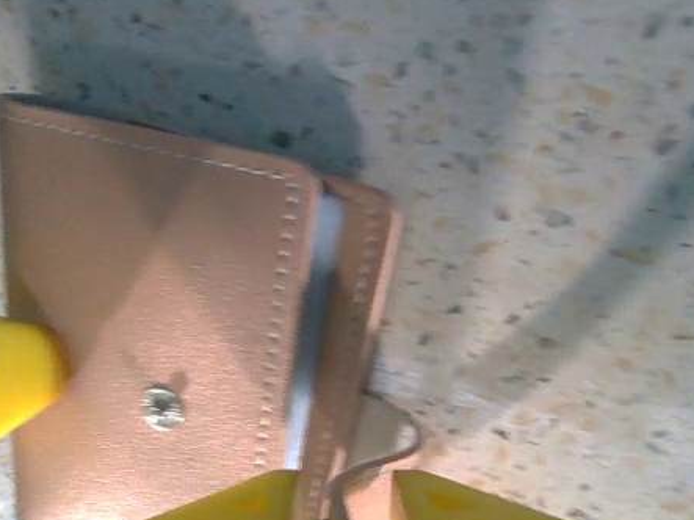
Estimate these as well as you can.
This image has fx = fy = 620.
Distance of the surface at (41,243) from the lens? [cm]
Estimated at 11.6cm.
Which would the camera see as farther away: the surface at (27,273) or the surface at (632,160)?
the surface at (27,273)
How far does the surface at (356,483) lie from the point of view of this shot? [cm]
Roughly 12.4cm.
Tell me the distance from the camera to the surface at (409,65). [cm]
Estimated at 10.1cm.
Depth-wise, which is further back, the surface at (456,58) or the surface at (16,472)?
The surface at (16,472) is the farther one.
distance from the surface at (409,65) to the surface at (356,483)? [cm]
~8.1cm
